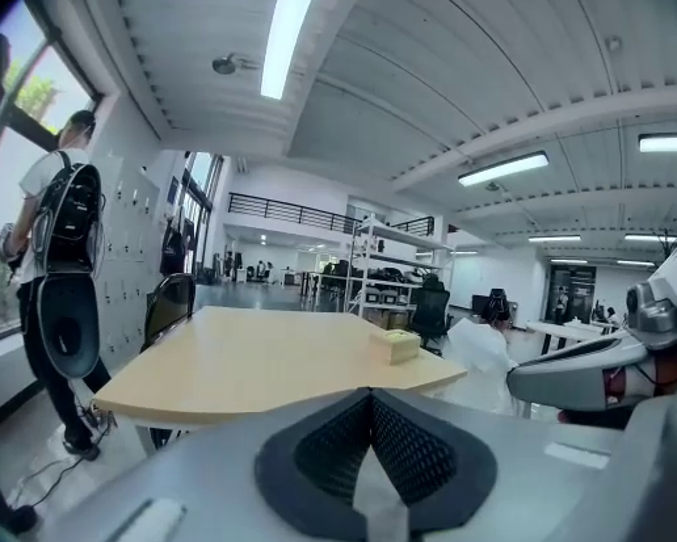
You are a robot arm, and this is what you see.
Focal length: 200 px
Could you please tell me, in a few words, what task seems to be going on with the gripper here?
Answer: Possibly approaching a table, gripper empty
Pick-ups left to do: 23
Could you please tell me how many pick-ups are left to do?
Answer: There are 23 pick-ups left to do.
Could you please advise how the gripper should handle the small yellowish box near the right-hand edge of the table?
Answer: Please grip it gently by its opposite sides and lift it straight up, so that it isn't crushed or knocked off the table.
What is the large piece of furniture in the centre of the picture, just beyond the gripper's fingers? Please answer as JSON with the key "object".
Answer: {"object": "table"}
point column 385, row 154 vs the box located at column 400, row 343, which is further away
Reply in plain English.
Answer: Point column 385, row 154 is the farther one.
